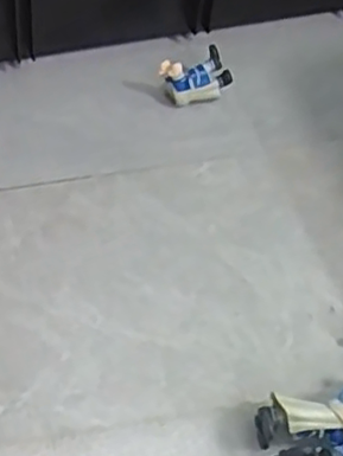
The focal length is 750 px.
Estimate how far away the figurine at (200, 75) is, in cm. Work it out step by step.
Endpoints: (165, 92), (229, 69)
Real size ≈ 4.5 cm
Apparent size = sqrt((229 - 165)^2 + (92 - 69)^2) = 68 px
Distance = focal length * real size / apparent size = 750 * 4.5 / 68 = 49.6 cm
